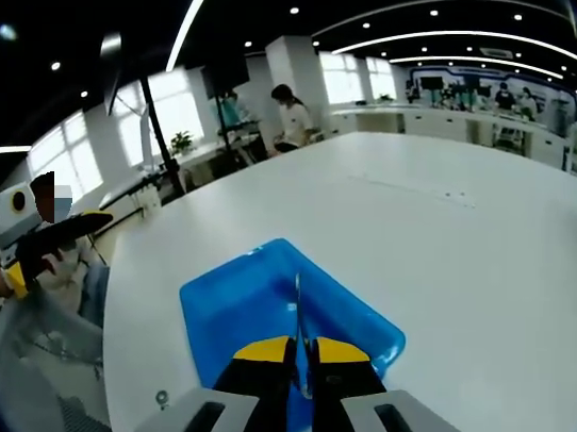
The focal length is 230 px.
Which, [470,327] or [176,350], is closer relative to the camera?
[470,327]

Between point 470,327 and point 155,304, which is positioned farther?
point 155,304

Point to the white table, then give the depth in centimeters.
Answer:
[467, 265], 19.5 centimeters

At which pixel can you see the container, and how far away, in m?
(234,319), 0.210 m

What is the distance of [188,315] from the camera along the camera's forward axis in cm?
16.7

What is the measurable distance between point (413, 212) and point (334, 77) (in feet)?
17.630

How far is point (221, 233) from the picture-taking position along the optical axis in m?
0.398

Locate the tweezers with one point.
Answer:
(297, 313)

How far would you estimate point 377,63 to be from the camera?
4981 mm

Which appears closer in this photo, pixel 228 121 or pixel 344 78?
pixel 228 121

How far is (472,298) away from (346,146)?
2.493 ft

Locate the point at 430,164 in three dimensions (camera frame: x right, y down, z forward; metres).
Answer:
(0.369, -0.141, 0.495)

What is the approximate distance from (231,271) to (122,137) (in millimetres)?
4227

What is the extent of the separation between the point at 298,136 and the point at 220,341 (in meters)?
2.421

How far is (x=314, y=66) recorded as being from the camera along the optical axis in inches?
134.91

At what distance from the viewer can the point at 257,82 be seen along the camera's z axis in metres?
3.940

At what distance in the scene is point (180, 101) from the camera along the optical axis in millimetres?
3399

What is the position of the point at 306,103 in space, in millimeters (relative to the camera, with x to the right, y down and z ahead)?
(284, -1963, 3574)

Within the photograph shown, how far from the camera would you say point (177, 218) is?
0.530 metres

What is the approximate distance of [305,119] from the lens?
2345 millimetres
